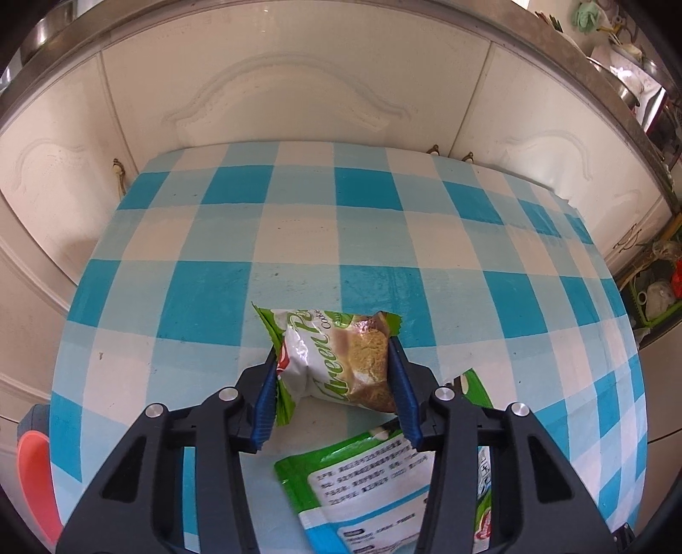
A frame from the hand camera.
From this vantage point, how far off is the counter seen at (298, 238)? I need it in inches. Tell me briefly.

Its depth is about 7.0 inches.

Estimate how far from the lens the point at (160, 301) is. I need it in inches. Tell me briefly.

Close to 5.5 inches.

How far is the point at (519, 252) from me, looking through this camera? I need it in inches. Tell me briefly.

It's about 7.9 inches away.

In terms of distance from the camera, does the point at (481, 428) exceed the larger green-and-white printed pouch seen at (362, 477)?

no

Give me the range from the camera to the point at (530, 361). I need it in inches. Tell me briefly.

About 5.6 inches from the camera.

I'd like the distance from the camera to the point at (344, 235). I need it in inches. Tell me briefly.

Somewhere near 7.2 inches.

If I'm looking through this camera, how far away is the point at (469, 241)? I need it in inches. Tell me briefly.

Approximately 7.7 inches.

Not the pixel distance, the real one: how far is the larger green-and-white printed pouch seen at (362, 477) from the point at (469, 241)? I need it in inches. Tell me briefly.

About 7.4 inches apart.

